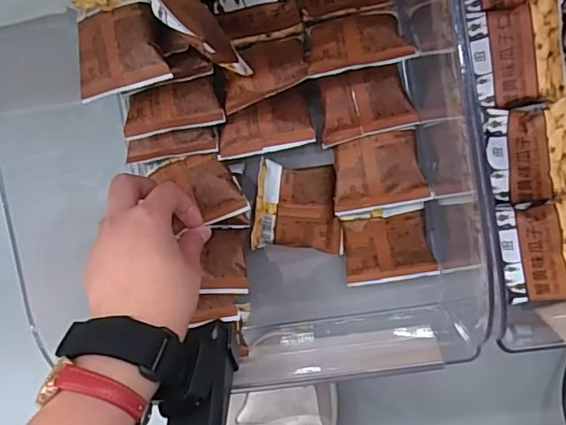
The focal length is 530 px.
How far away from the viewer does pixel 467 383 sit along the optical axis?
40.3 cm

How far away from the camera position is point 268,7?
14.14 inches

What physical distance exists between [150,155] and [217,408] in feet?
0.631

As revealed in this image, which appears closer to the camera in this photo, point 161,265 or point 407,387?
point 161,265

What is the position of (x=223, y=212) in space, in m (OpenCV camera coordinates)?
(-0.043, 0.000, 0.383)

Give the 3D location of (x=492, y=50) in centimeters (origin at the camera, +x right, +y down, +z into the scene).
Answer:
(13.4, -10.3, 33.4)

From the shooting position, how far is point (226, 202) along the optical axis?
1.253 ft

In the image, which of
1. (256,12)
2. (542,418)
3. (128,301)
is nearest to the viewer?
(128,301)

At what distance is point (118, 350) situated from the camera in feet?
0.908

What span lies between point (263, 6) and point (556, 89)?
0.199 m

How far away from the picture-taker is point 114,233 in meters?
0.317

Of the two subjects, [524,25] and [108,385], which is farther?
[524,25]

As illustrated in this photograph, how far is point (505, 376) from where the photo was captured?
404 millimetres

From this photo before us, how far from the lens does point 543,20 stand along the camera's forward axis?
322 millimetres

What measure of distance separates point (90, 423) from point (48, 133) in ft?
0.824

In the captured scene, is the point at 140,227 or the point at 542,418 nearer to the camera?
the point at 140,227

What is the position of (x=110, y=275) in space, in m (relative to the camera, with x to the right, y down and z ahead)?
(-0.099, 0.036, 0.303)

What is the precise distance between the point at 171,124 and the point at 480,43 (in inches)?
8.52

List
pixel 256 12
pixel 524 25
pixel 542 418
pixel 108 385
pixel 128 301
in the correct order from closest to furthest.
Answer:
pixel 108 385 → pixel 128 301 → pixel 524 25 → pixel 256 12 → pixel 542 418

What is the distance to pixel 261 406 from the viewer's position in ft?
1.315

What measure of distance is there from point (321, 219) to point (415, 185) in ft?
0.246

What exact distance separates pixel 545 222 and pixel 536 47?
0.110 metres

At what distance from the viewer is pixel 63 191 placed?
0.441 m
